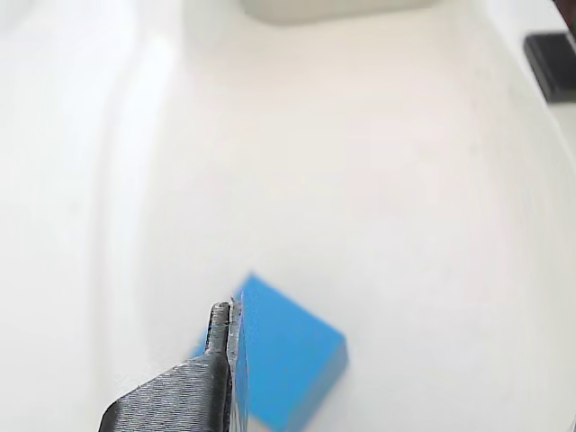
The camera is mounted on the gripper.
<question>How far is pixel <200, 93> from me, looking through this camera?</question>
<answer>37.6 centimetres.</answer>
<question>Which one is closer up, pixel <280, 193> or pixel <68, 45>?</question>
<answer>Pixel <280, 193>.</answer>
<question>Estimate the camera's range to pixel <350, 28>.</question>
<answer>39.3 centimetres.</answer>
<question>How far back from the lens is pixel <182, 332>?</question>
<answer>30.5 centimetres.</answer>
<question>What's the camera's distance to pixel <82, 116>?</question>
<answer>37.5 centimetres.</answer>
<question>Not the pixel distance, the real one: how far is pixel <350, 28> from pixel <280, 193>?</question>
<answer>13.2 centimetres.</answer>
